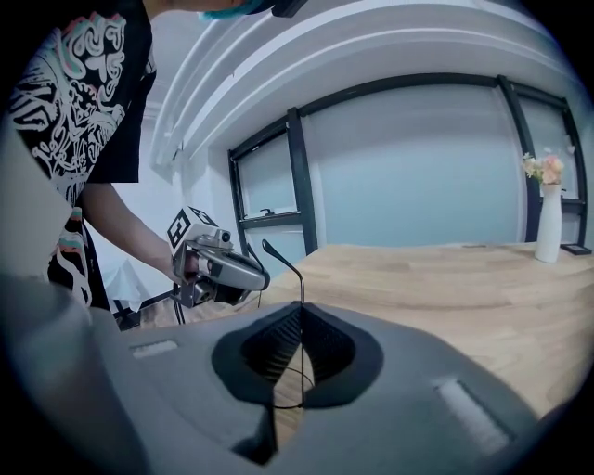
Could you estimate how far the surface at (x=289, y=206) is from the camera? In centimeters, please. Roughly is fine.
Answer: 130 cm
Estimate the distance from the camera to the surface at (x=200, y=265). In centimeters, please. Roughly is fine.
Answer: 18 cm
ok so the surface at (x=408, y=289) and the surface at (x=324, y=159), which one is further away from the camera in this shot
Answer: The surface at (x=324, y=159)
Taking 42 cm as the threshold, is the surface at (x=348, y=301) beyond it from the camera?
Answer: No
